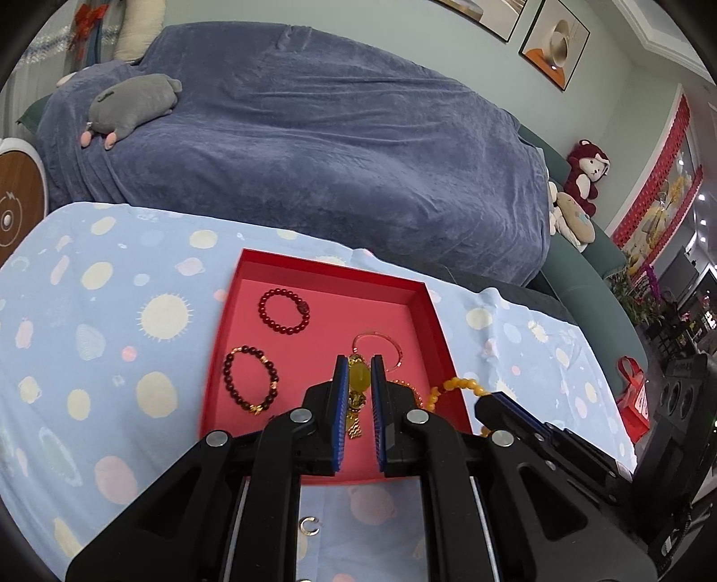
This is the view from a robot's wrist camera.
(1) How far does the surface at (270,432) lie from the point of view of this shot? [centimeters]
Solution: The camera is 7.1 centimeters from the surface at (270,432).
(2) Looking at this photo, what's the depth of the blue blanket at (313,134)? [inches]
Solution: The camera is 36.9 inches from the blue blanket at (313,134).
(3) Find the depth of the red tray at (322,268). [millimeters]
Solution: Approximately 332 millimeters.
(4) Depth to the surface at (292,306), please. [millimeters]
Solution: I'd estimate 327 millimeters.
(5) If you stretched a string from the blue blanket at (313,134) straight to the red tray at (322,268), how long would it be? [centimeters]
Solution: About 84.9 centimeters apart.
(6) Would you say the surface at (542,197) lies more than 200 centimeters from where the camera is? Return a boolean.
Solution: false
